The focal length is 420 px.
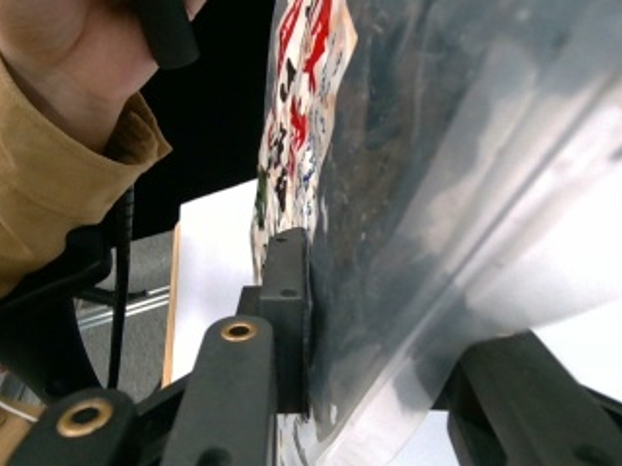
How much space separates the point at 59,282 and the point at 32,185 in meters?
0.124

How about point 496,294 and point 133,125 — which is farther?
point 133,125

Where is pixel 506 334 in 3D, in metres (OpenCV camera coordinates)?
(0.032, 0.017, 0.069)

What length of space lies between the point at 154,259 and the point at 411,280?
1553 millimetres

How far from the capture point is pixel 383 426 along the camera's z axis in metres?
0.081

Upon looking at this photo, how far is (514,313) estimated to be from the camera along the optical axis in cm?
6.6

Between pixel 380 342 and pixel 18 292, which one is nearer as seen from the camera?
pixel 380 342

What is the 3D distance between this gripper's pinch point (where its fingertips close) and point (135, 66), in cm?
17.2

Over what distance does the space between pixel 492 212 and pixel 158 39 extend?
20.7 cm

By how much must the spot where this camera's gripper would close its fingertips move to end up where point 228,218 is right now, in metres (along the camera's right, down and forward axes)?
(-0.087, -0.021, 0.292)

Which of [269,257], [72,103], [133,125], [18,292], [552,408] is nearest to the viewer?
[552,408]

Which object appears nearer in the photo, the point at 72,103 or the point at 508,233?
the point at 508,233

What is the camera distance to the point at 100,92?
0.725 ft

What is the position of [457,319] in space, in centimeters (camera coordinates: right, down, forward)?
(2.3, 1.3, 6.5)

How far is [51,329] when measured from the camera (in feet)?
1.319

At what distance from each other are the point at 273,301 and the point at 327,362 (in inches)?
0.65

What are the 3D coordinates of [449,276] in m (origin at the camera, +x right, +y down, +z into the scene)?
(0.020, 0.006, 0.061)

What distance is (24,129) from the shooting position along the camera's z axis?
216mm

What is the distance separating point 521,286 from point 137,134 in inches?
10.60

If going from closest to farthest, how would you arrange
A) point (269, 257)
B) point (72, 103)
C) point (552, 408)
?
1. point (552, 408)
2. point (269, 257)
3. point (72, 103)

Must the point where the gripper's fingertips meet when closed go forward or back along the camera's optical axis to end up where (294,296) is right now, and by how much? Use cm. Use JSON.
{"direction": "back", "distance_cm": 3.1}

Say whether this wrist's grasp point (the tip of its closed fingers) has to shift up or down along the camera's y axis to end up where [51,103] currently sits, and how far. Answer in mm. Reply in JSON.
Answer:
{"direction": "up", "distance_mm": 74}

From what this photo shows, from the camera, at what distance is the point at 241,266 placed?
35.1 cm

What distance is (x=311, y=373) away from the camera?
8.9 cm

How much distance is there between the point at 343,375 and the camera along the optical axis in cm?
7.9

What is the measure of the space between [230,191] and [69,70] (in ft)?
0.779

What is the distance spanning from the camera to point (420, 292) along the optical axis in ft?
0.210
